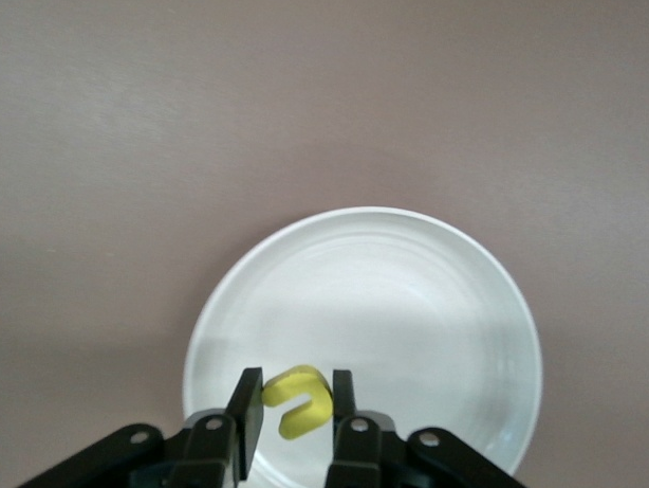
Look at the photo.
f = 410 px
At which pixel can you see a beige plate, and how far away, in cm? (x=429, y=308), 24.4 centimeters
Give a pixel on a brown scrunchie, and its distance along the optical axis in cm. I can't answer that: there isn't a brown scrunchie in the photo.
